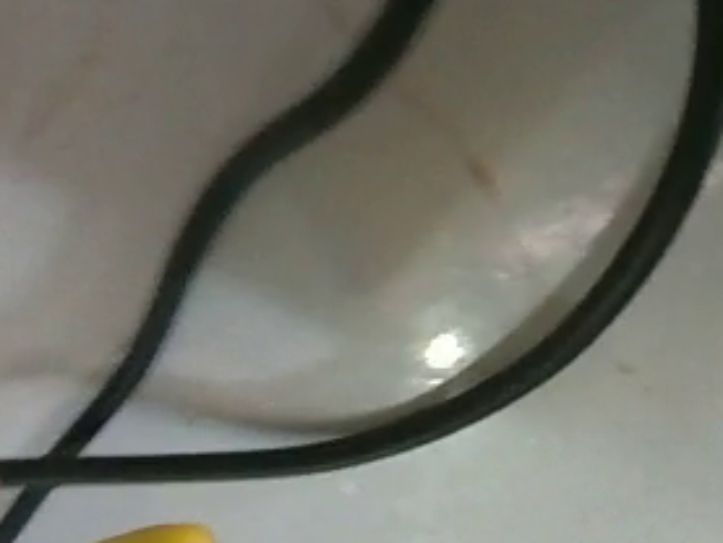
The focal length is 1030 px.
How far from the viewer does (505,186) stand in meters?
0.09

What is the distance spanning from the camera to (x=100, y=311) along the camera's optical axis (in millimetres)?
114

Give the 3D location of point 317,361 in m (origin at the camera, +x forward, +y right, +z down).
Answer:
(0.106, -0.004, 0.009)

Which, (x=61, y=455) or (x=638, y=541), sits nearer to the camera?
(x=638, y=541)

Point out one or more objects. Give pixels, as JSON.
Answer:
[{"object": "black strand", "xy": [3, 479]}]

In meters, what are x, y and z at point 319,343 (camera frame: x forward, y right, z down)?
(0.105, -0.004, 0.007)

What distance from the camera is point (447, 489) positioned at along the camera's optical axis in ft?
0.37

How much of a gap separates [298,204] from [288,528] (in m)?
0.05

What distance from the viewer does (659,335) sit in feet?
0.29

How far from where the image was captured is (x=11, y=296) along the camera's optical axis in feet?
0.38

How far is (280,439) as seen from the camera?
117 mm

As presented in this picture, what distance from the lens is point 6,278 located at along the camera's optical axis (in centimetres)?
11.5

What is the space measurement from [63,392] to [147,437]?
1.1cm

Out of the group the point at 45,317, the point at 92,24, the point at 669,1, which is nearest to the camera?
the point at 669,1

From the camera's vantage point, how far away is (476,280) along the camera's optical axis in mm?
92

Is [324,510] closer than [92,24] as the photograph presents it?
No

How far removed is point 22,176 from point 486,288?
4.7cm

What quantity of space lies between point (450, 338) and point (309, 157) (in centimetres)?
2.2
